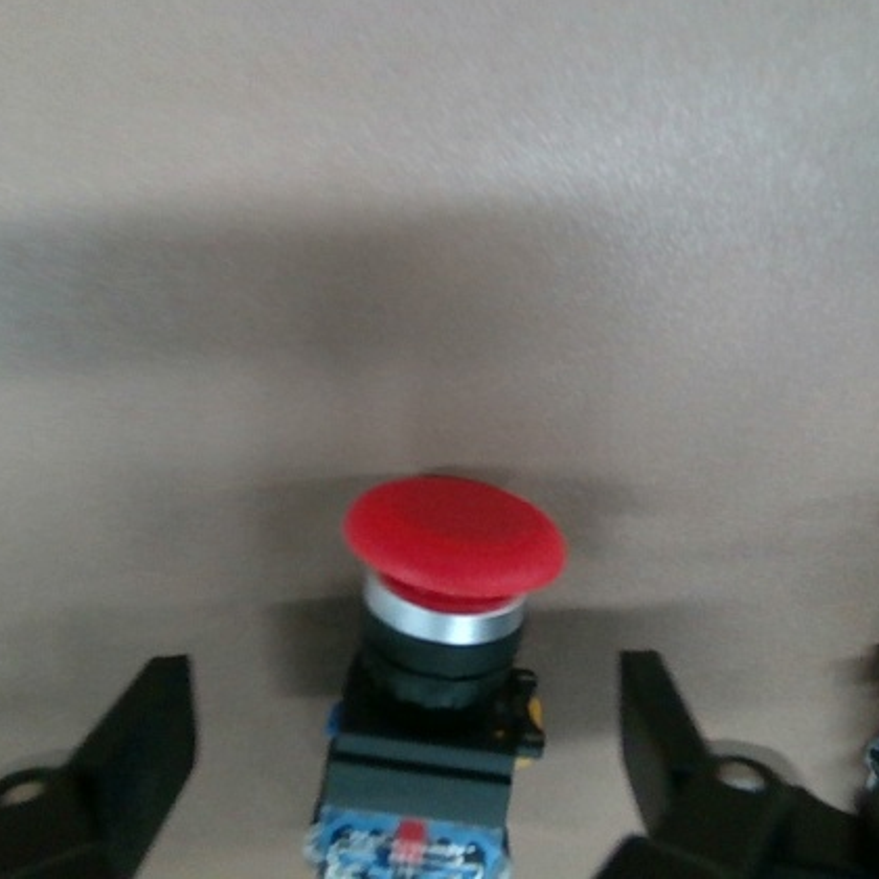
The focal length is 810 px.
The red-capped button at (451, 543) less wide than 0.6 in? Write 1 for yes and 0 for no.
0
